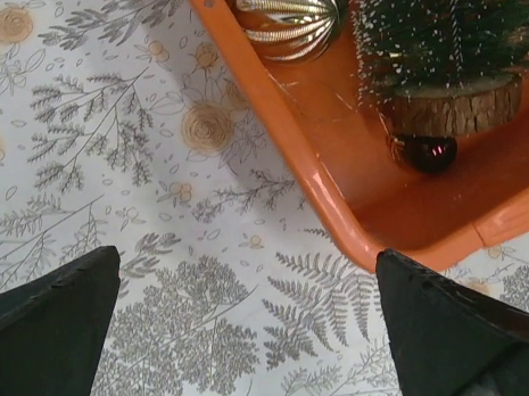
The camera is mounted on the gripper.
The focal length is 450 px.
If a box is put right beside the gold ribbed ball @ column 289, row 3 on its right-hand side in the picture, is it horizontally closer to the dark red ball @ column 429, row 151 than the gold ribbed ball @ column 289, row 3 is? Yes
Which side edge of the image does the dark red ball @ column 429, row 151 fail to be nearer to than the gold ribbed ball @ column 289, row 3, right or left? Left
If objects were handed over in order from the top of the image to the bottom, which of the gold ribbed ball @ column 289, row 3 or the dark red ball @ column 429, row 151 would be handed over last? The dark red ball
